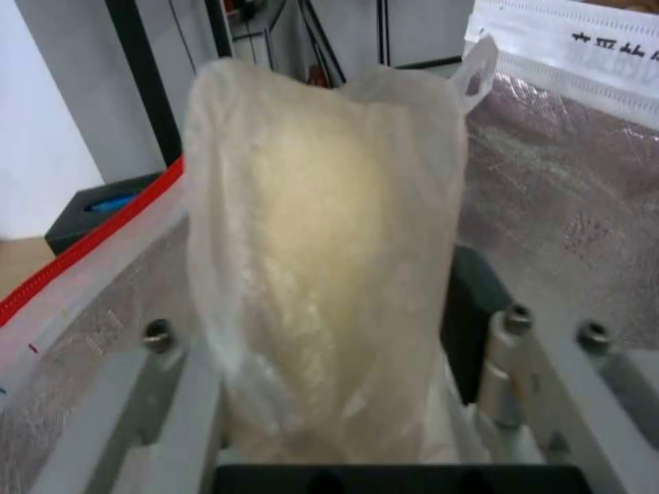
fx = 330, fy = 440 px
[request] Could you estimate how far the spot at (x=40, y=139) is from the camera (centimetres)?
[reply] 69.4 centimetres
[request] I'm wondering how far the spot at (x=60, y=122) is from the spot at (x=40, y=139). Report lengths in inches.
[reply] 2.5 inches
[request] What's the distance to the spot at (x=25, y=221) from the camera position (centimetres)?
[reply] 79.7 centimetres
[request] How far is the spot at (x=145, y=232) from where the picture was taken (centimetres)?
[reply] 21.1 centimetres
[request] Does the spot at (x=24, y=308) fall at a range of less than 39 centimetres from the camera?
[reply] Yes
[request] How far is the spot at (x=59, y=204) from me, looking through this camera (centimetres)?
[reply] 77.1 centimetres
